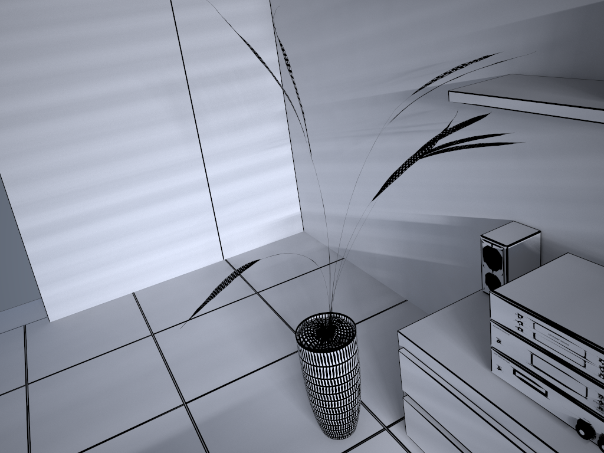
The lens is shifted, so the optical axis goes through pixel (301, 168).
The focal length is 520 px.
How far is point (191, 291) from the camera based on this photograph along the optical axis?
3.09m

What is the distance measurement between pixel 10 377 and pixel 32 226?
2.50 feet

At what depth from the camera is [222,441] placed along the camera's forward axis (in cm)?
199

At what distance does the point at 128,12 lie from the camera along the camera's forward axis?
2.82m

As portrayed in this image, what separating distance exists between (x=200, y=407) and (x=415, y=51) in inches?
68.0

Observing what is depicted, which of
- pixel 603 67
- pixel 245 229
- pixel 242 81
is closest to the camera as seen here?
pixel 603 67

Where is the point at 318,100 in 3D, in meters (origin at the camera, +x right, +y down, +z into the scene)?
(0.09, -0.39, 2.98)

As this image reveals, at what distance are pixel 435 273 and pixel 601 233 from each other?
3.02 ft

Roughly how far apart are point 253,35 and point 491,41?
5.67ft

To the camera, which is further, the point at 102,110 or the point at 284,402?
the point at 102,110

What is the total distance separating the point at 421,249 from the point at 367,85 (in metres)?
0.82

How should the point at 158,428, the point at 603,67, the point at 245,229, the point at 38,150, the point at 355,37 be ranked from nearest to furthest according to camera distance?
the point at 603,67 → the point at 158,428 → the point at 355,37 → the point at 38,150 → the point at 245,229

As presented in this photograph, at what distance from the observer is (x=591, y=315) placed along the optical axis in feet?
4.17

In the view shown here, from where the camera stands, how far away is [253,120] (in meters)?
3.30

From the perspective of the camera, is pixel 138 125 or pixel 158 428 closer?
pixel 158 428

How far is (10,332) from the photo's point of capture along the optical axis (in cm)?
293

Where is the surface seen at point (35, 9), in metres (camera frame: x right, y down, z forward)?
(-1.34, -0.80, 2.61)

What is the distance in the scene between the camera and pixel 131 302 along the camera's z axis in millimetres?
3056

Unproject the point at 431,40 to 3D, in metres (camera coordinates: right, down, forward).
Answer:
(0.51, -0.50, 2.04)

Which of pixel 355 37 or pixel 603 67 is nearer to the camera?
pixel 603 67

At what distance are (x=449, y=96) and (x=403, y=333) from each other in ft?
2.61

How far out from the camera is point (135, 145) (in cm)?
299

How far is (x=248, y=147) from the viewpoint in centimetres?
333
